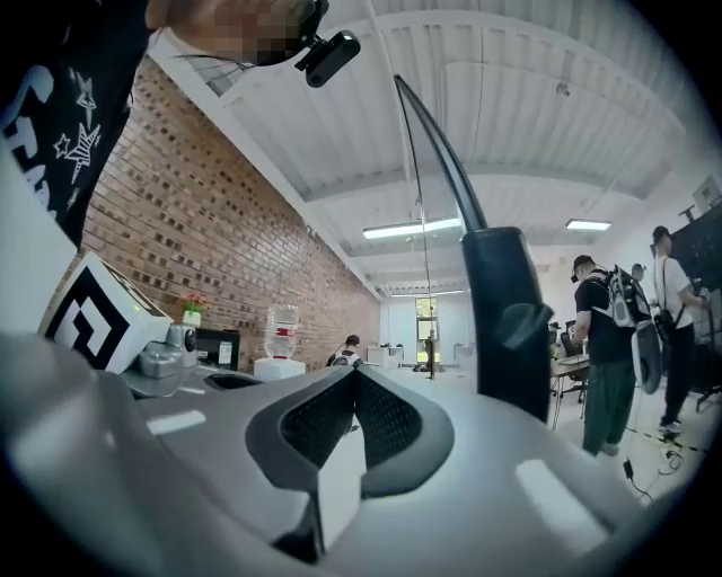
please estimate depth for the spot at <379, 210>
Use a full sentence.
The photo places the spot at <379, 210> at a depth of 7 ft.

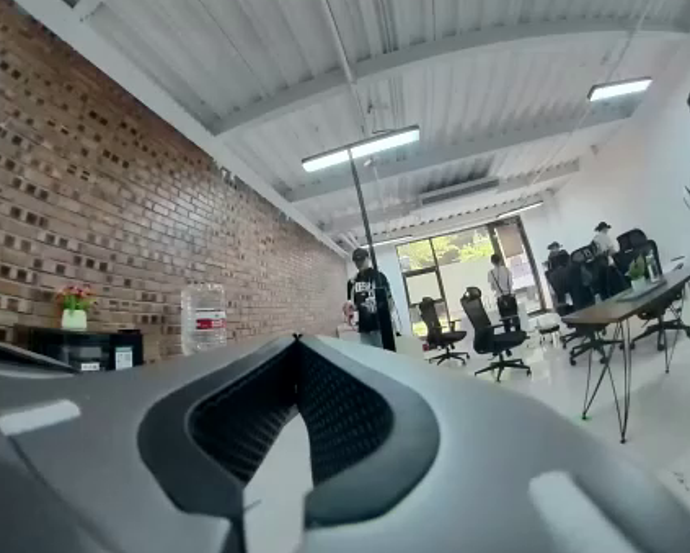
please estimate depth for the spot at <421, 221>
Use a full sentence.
The photo places the spot at <421, 221> at a depth of 14 ft.

